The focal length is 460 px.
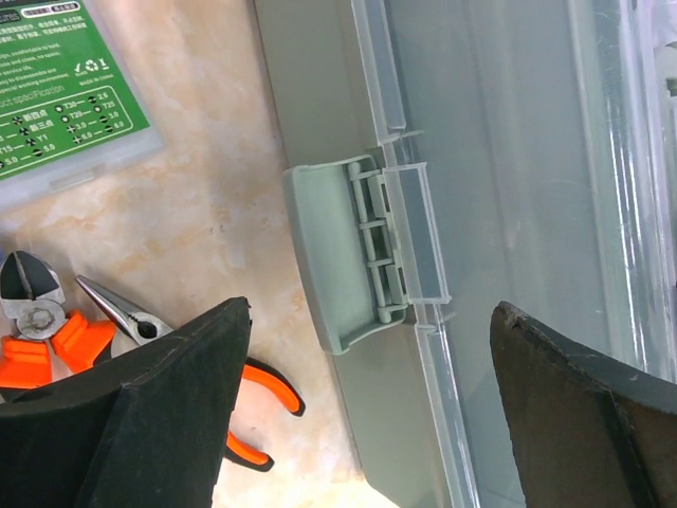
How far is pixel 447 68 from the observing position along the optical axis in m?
0.216

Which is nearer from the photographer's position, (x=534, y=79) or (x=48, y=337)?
(x=534, y=79)

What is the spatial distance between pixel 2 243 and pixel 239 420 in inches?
6.34

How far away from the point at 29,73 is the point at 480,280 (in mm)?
219

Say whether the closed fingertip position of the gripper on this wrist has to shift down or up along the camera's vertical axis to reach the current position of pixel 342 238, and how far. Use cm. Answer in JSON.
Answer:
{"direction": "up", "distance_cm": 2.7}

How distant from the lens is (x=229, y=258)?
0.291 metres

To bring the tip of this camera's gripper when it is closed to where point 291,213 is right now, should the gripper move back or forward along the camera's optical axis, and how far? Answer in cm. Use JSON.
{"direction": "forward", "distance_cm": 6.5}

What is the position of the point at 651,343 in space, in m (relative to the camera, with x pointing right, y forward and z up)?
(0.135, 0.188, -0.039)

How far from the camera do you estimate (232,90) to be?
0.295 metres

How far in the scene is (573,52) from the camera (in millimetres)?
177

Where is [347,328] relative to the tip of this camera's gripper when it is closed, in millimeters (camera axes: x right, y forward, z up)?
(-4, 77, -17)

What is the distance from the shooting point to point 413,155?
23.6 centimetres

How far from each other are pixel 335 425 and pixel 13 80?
0.280 metres

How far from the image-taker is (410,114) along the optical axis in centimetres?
23.3

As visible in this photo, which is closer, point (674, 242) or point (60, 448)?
point (60, 448)

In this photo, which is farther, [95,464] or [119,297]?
[119,297]

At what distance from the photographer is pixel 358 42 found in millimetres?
222

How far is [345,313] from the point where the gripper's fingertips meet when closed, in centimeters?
7.8

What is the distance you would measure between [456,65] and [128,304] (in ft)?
0.660

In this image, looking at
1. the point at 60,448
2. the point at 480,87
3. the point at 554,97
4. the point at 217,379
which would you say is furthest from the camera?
the point at 480,87

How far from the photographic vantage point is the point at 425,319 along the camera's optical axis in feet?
0.777

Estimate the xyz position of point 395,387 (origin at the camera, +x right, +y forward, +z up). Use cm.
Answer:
(3.5, 27.6, -8.1)

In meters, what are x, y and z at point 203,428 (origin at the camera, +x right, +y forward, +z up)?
(-0.032, 0.112, -0.042)

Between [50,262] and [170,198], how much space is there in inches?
2.72

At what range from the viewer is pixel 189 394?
10.3 cm

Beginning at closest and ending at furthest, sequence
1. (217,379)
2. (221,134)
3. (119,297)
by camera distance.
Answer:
(217,379) → (119,297) → (221,134)
